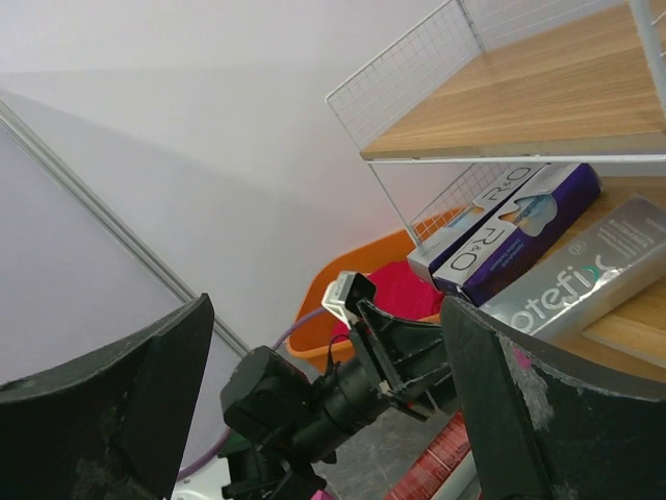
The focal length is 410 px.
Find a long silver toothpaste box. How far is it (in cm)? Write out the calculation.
Position in the image: (616, 257)
Endpoints: (563, 246), (609, 311)
Size in the image = sqrt((609 - 563)^2 + (311 - 246)^2) = 80 px
Physical size ≈ 6.0 cm
Distance = focal length * physical size / size in the image = 410 * 6.0 / 80 = 30.8 cm
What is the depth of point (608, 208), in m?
0.388
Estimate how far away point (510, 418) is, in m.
0.093
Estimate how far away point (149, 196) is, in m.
0.921
